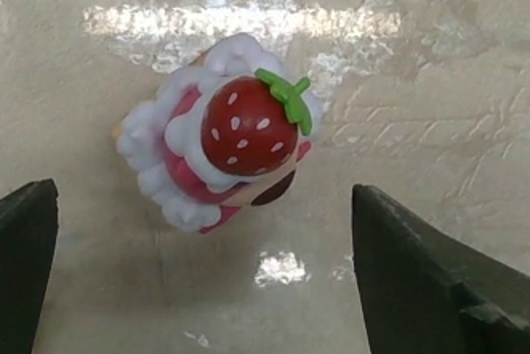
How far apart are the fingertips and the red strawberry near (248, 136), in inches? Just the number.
1
